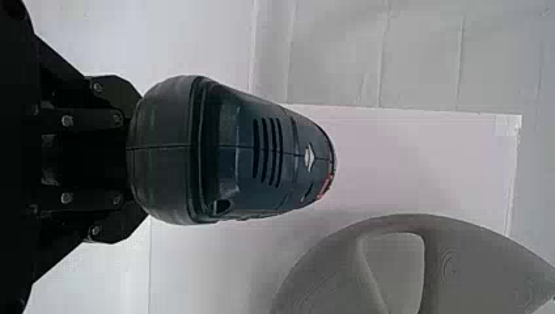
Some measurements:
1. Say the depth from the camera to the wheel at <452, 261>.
22.6 centimeters
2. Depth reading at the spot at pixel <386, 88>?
86.1 centimeters
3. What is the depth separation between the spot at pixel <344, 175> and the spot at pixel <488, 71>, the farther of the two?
52.2 centimeters
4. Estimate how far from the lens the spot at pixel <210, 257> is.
33.1 centimeters
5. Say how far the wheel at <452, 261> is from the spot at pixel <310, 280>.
11.7 centimeters
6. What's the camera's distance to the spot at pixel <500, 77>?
83.1 centimeters
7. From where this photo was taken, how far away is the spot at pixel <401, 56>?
85.3 centimeters
